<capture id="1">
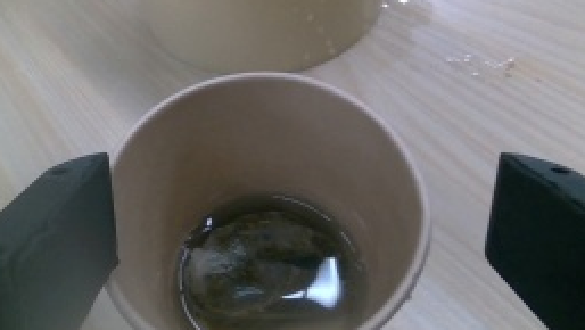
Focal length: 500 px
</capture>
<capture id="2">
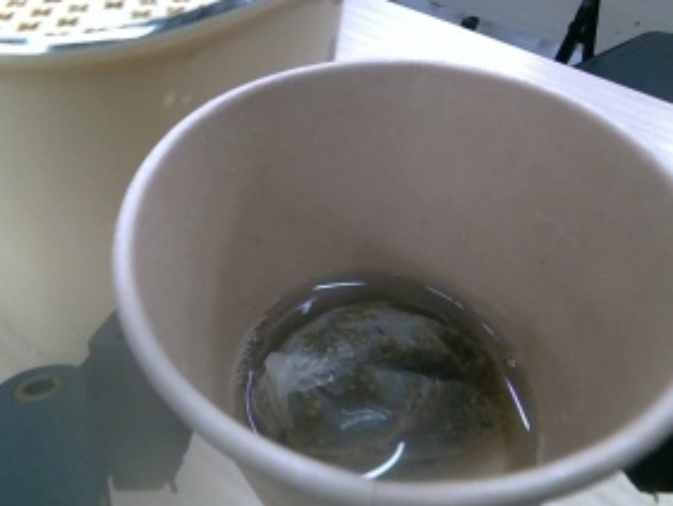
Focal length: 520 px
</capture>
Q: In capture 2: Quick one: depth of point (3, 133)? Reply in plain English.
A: Looking through the camera, point (3, 133) is about 0.109m away.
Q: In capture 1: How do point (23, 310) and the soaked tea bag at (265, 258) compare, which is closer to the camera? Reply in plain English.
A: Between point (23, 310) and the soaked tea bag at (265, 258), the one closer to the camera is point (23, 310).
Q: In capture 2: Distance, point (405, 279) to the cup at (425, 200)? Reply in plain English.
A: Between point (405, 279) and the cup at (425, 200), the distance is 0.028m.
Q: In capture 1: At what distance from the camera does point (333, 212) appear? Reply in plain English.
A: From the look of it, point (333, 212) is 0.160m from the camera.
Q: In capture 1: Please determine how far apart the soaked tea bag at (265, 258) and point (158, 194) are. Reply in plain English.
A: Measured point to point, the soaked tea bag at (265, 258) and point (158, 194) are 0.038m apart.
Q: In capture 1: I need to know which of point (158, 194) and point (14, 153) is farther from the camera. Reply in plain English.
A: Between point (158, 194) and point (14, 153), the greater distance from the camera belongs to point (14, 153).
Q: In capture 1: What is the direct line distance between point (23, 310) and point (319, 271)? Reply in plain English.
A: The distance of point (23, 310) from point (319, 271) is about 0.102m.
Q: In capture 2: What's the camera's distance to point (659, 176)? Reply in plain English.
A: The camera depth at point (659, 176) is 0.073m.
